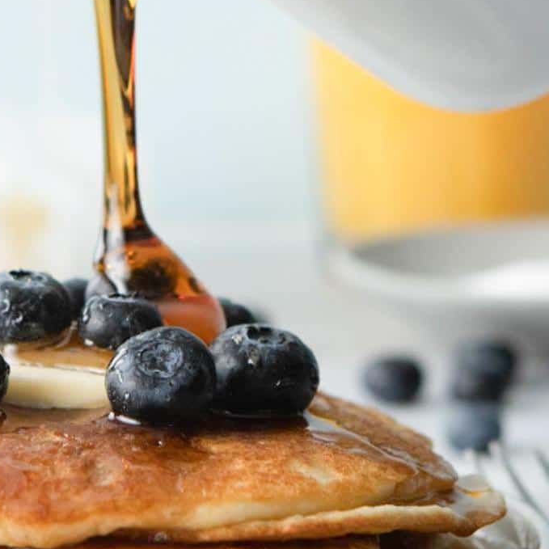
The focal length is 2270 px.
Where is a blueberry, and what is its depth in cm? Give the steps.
Position in the image: (263, 371)
Edges: (213, 355), (317, 386)
Size in the image = √((317 - 213)² + (386 - 355)²) = 109 px
Physical size ≈ 1.7 cm
Depth = focal length · physical size / size in the image = 2270 · 1.7 / 109 = 35.4 cm
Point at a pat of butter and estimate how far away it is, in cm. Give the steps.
Position in the image: (55, 388)
Edges: (10, 383), (107, 394)
Size in the image = √((107 - 10)² + (394 - 383)²) = 98 px
Physical size ≈ 1.5 cm
Depth = focal length · physical size / size in the image = 2270 · 1.5 / 98 = 34.7 cm
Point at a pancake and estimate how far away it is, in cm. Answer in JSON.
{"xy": [49, 472], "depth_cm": 31.7}
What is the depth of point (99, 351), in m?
0.36
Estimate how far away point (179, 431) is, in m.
0.34
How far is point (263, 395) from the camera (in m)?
0.34
